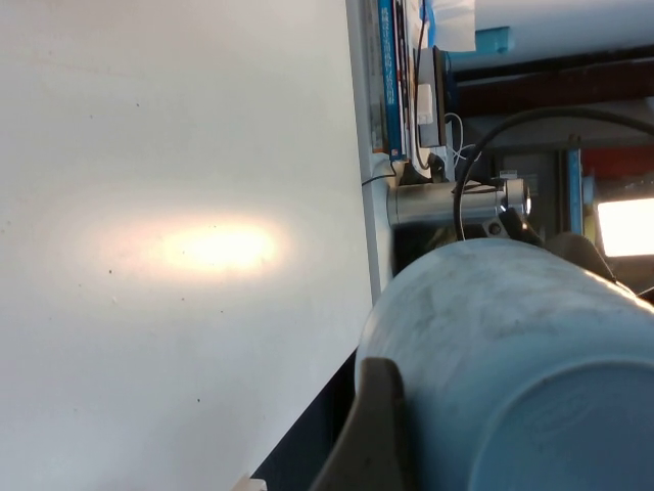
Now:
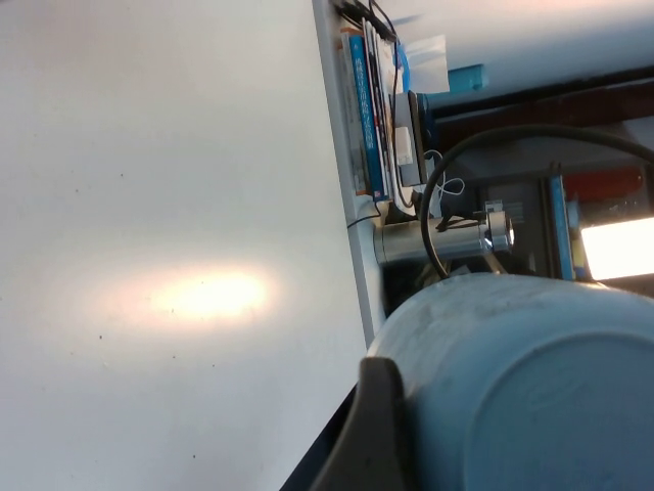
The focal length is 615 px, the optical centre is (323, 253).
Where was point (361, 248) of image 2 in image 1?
[374, 208]
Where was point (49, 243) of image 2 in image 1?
[60, 171]
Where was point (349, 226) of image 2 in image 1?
[364, 184]
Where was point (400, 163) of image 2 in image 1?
[420, 122]
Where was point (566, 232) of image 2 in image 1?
[580, 208]
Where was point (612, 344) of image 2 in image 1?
moved
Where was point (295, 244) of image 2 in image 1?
[309, 197]
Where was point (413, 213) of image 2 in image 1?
[428, 175]
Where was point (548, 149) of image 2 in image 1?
[568, 121]
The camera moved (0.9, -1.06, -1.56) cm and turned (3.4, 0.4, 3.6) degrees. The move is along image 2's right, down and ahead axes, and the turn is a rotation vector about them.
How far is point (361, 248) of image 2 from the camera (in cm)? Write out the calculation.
Same point in image 1: (374, 208)
Lens distortion: small
With the camera's turn undone = (374, 208) rotated by (-3.4, -0.4, -3.6) degrees = (368, 242)
Parallax in x = 368 − 361 = 7 px, too small to triangulate
Estimated depth ≈ 96.2 cm
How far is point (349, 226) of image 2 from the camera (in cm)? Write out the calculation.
Same point in image 1: (364, 184)
Lens distortion: small
With the camera's turn undone = (364, 184) rotated by (-3.4, -0.4, -3.6) degrees = (356, 218)
Parallax in y = 218 − 226 = -8 px, too small to triangulate
Estimated depth ≈ 94.6 cm
